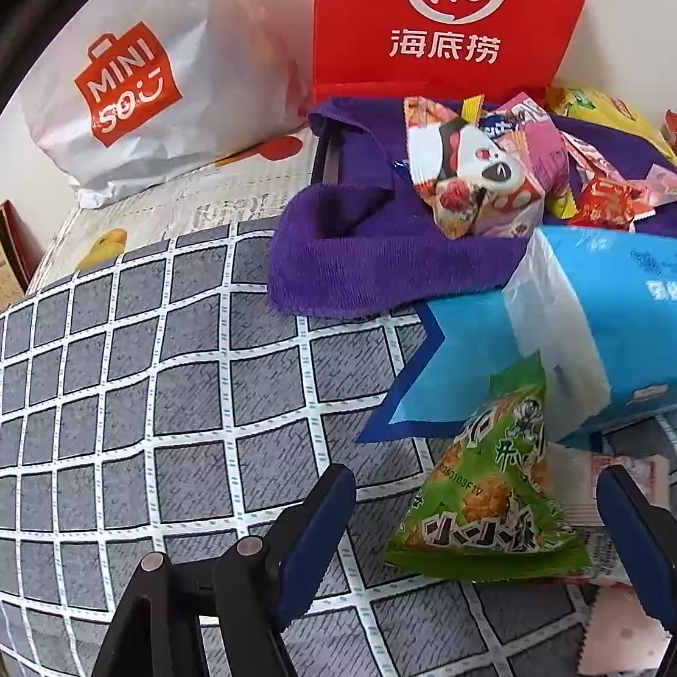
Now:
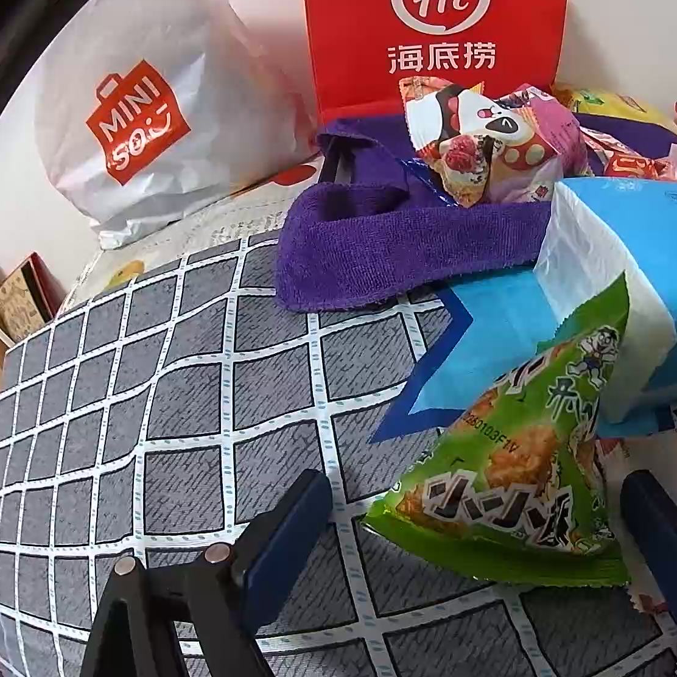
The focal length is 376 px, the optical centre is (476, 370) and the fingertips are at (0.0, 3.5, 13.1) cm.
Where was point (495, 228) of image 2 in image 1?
[474, 258]
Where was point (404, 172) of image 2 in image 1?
[391, 171]
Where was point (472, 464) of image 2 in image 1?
[452, 507]
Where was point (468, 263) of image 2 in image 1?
[446, 285]
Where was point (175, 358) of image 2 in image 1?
[173, 354]
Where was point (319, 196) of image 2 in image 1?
[313, 203]
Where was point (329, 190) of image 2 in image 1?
[322, 193]
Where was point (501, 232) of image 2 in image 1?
[479, 262]
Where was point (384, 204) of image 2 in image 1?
[370, 206]
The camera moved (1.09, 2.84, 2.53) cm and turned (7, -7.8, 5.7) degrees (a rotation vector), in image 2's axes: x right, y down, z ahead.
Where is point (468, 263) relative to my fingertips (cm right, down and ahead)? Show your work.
In image 1: (446, 285)
Lens distortion: small
Without the rotation = (446, 285) rotated by (-7, 7.8, -5.7) degrees = (491, 333)
Parallax in y = 333 - 263 = 70 px
Pixels from centre = 333 - 370 = -37 px
Depth = (focal length * move down - pixels from centre * move ahead) / parallax = (376 * 2.84 - (-37) * 2.53) / 70 = (1067.84 - (-93.61)) / 70 = 1161.45 / 70 = 16.6 cm
Right of the camera ≈ -0.3 cm
Down from the camera ≈ -4.9 cm
From the fingertips = (right, down, depth) - fingertips = (-0.3, -4.9, 16.6) - (0.0, 3.5, 13.1) = (-0.3, -8.4, 3.5) cm
Would the fingertips close on that exact spot? no
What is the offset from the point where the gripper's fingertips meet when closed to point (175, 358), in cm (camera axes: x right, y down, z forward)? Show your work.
In image 1: (173, 354)
Lens distortion: large, but it has little effect on this depth
Without the rotation = (173, 354) rotated by (-7, 7.8, -5.7) degrees = (250, 425)
Parallax in x = 250 - 175 = 75 px
Pixels from centre = 250 - 476 = -226 px
Depth = (focal length * move right - pixels from centre * move ahead) / parallax = (376 * 1.09 - (-226) * 2.53) / 75 = (409.84 - (-571.78)) / 75 = 981.62 / 75 = 13.1 cm
Right of the camera ≈ -13.8 cm
Down from the camera ≈ -0.5 cm
From the fingertips = (right, down, depth) - fingertips = (-13.8, -0.5, 13.1) - (0.0, 3.5, 13.1) = (-13.8, -4.0, 0.0) cm
Would the fingertips close on that exact spot? no
